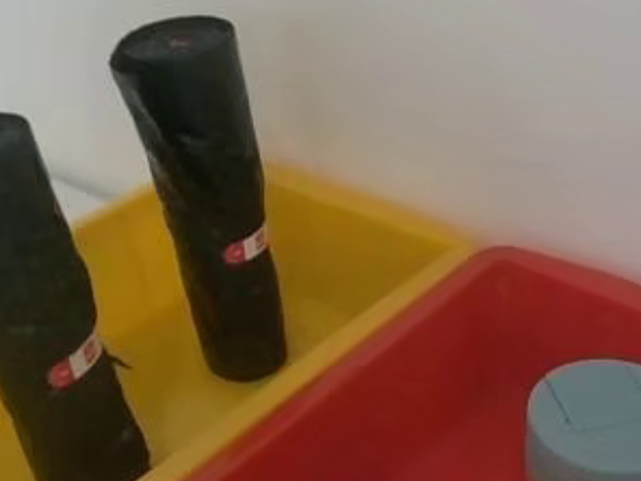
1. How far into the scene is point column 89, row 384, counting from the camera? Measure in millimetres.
Depth: 319 millimetres.
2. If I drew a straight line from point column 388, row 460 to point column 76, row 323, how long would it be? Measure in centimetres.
It's about 13.2 centimetres.
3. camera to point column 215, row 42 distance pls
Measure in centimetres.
I'd say 33.3 centimetres.
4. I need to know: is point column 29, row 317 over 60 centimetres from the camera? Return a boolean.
false
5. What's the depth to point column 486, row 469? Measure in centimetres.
Maybe 34.3 centimetres.
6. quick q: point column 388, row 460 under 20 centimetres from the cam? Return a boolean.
false
